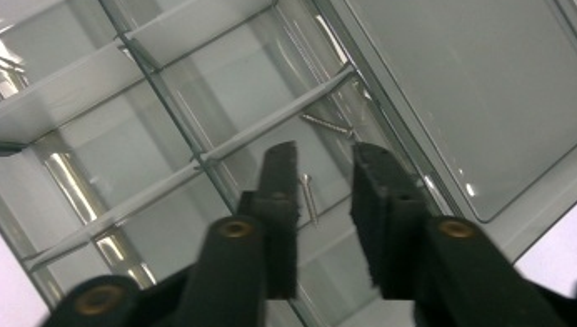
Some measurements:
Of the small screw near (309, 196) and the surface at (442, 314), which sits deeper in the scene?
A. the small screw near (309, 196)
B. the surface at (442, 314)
A. the small screw near (309, 196)
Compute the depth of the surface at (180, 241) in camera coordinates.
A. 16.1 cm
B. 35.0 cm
A. 16.1 cm
